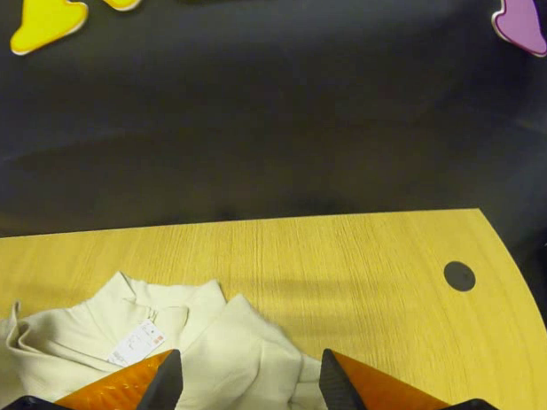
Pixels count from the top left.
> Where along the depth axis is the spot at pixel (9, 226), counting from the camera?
The distance from the camera to the spot at pixel (9, 226) is 392mm.
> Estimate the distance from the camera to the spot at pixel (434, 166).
The spot at pixel (434, 166) is at a depth of 372mm.
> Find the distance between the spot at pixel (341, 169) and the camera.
Seen from the camera, the spot at pixel (341, 169) lies at a depth of 377mm.
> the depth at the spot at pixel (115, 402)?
The range from the camera to the spot at pixel (115, 402) is 70mm.
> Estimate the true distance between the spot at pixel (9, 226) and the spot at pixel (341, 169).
The vector from the spot at pixel (9, 226) to the spot at pixel (341, 169) has a length of 639mm.
